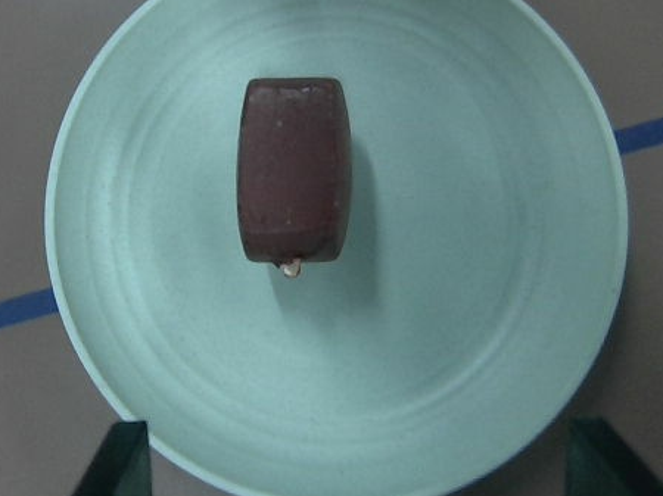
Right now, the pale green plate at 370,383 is 8.5 cm from the gripper tips.
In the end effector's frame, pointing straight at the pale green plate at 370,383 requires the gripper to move down.
